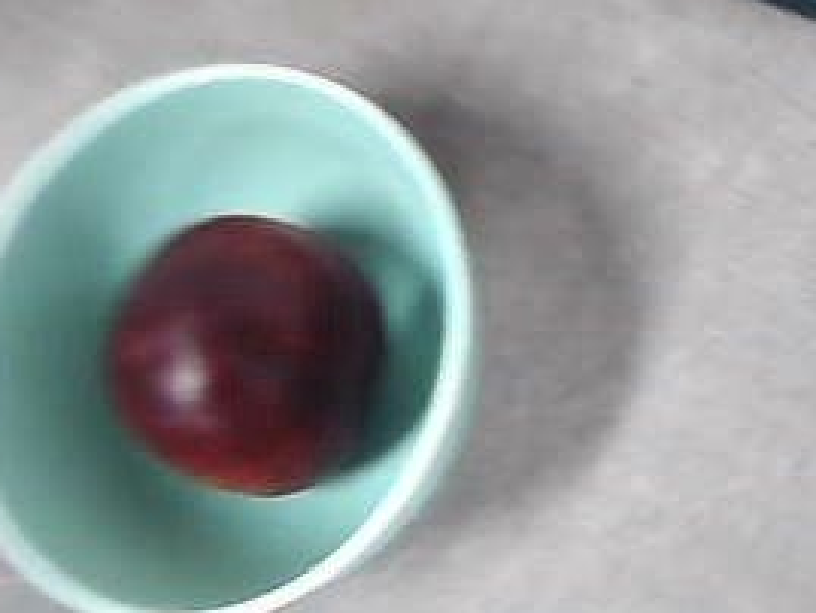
Should the camera swing left or right to bring the bowl at [134, 544] toward the centre of the view?
(A) left (B) right
A
Would you advise leaving a smaller empty area for the red fruit at [241, 356] than for the bowl at [134, 544] on a desk?
(A) yes (B) no
A
